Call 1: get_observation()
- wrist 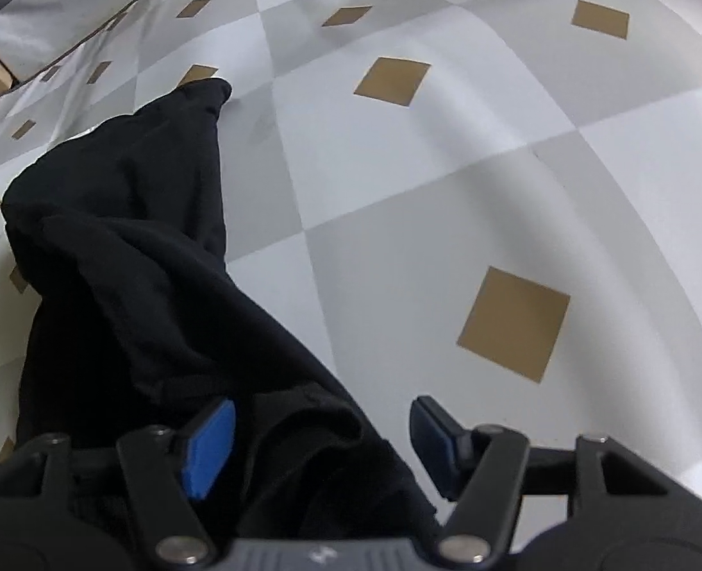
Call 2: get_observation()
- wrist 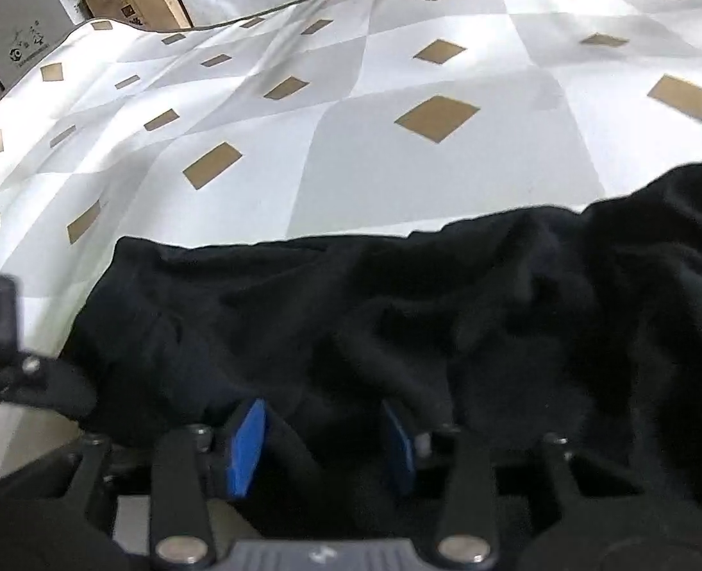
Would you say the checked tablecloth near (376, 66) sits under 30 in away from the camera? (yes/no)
Yes
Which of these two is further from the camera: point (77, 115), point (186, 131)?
Point (77, 115)
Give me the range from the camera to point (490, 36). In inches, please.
16.9 in
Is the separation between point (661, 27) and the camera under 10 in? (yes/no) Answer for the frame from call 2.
No
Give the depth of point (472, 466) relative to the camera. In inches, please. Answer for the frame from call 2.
3.1 in
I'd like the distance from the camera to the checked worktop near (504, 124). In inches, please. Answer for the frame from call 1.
10.3 in
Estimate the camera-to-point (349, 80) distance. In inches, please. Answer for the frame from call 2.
17.5 in
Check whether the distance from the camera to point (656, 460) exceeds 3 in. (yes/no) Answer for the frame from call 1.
Yes
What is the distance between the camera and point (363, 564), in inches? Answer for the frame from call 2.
2.1 in
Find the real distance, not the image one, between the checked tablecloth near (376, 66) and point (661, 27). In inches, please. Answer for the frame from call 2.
12.6 in
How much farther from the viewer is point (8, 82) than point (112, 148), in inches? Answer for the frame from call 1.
35.2 in
